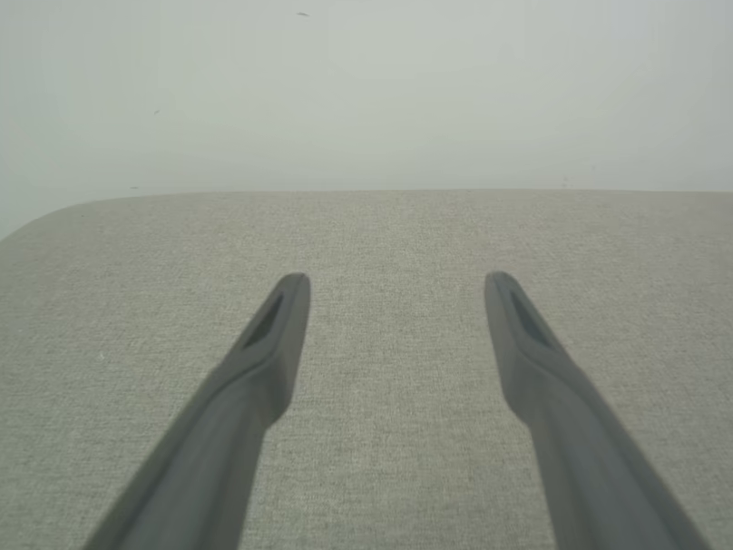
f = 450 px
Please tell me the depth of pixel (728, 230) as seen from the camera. roughly 37.2 cm
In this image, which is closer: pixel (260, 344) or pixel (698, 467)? pixel (260, 344)
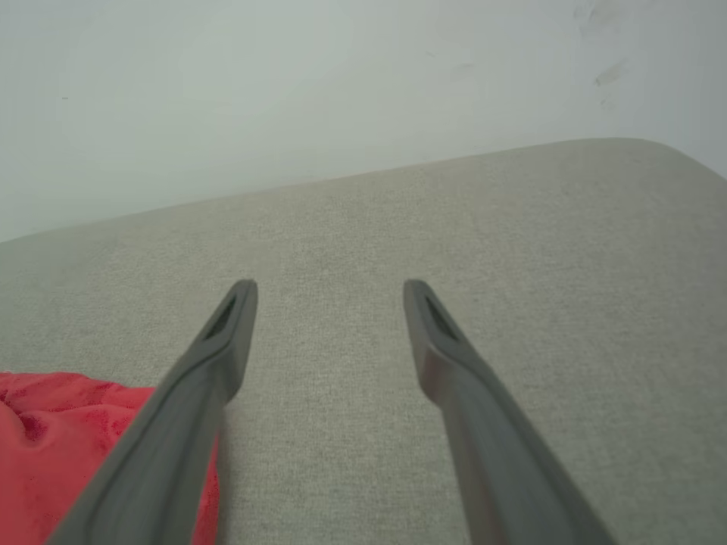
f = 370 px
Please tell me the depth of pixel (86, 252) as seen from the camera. roughly 43.3 cm
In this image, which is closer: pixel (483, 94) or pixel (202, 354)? pixel (202, 354)
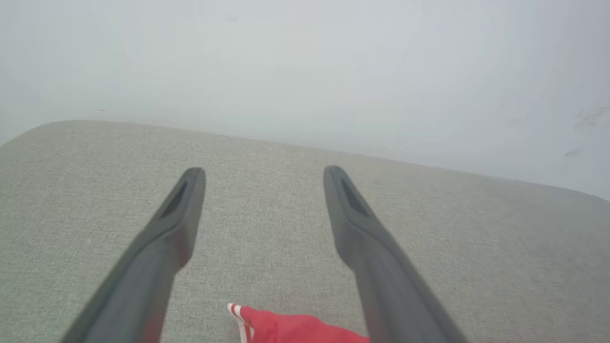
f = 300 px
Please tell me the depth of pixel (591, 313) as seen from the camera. roughly 33.5 cm
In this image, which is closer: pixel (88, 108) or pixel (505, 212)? pixel (505, 212)
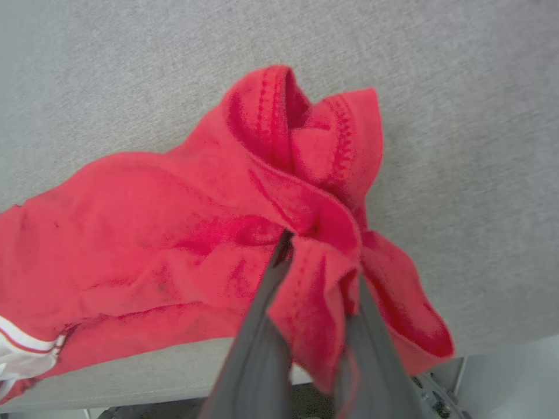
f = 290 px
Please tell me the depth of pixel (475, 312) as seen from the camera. roughly 13.9 cm
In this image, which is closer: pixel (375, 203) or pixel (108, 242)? pixel (375, 203)
